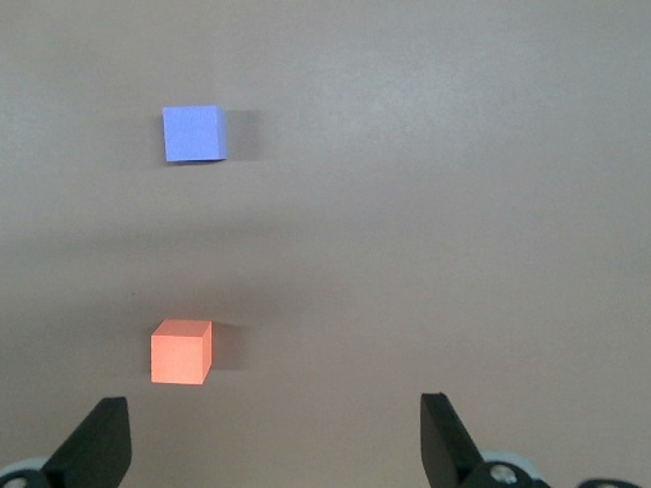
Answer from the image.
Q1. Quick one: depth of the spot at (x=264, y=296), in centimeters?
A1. roughly 64 centimeters

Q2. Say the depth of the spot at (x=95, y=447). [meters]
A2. roughly 0.13 meters

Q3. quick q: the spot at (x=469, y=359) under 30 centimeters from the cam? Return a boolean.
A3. false

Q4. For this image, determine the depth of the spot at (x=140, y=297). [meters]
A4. roughly 0.63 meters

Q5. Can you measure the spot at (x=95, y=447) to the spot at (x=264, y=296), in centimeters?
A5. roughly 51 centimeters

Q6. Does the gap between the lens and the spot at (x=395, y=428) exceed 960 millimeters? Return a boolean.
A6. false

